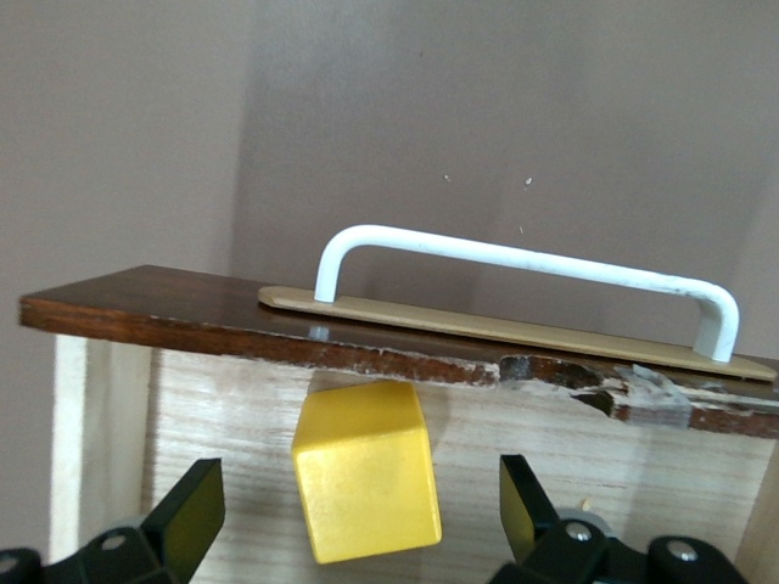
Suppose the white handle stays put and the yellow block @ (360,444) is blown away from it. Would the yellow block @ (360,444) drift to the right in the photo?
no
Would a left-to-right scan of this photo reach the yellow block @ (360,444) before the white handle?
yes
